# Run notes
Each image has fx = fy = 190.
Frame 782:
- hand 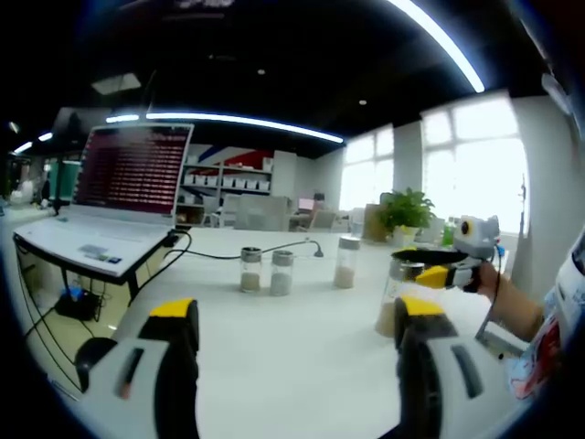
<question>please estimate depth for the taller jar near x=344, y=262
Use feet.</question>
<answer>1.4 feet, roughly.</answer>
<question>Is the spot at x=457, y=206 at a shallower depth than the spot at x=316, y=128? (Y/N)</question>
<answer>Y.</answer>
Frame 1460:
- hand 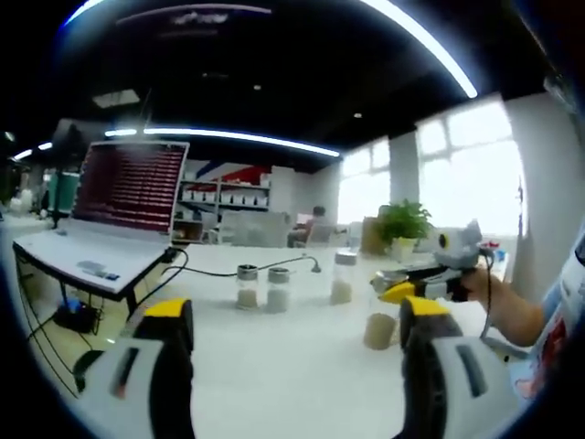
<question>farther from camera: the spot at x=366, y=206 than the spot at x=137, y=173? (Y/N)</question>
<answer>Y.</answer>
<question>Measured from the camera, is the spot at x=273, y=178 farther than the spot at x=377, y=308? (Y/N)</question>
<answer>Y.</answer>
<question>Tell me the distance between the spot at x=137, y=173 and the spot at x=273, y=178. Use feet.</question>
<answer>Approximately 17.4 feet.</answer>
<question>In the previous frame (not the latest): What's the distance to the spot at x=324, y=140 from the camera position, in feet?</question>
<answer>I'd estimate 15.9 feet.</answer>
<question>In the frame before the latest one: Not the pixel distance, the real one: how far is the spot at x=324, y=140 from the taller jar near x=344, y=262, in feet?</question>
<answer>Best guess: 16.2 feet.</answer>
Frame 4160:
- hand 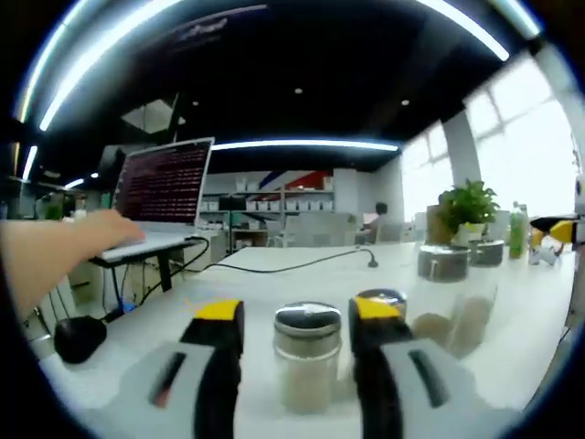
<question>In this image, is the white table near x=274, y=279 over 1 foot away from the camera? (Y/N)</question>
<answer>Y.</answer>
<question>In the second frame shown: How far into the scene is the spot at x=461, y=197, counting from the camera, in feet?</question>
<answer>The depth is 5.9 feet.</answer>
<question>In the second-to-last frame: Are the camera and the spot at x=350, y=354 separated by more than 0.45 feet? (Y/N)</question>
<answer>Y.</answer>
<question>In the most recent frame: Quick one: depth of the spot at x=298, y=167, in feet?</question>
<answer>18.0 feet or so.</answer>
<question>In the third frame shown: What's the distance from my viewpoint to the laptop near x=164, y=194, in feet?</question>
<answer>It's 1.3 feet away.</answer>
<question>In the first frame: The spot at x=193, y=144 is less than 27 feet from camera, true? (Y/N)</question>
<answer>Y.</answer>
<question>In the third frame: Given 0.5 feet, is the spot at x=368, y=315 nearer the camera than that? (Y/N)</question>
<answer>Y.</answer>
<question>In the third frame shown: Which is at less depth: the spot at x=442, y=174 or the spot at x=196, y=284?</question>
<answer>the spot at x=196, y=284</answer>
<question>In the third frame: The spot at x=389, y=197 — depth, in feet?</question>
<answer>Depth: 15.8 feet.</answer>
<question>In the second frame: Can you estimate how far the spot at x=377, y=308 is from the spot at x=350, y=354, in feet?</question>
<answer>Roughly 0.3 feet in a straight line.</answer>
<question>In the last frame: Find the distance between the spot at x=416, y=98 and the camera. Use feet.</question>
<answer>Around 7.2 feet.</answer>
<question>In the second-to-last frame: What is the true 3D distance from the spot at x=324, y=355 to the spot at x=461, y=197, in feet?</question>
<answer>~8.7 feet</answer>
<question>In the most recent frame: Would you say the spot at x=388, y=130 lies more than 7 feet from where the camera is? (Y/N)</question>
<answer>Y.</answer>
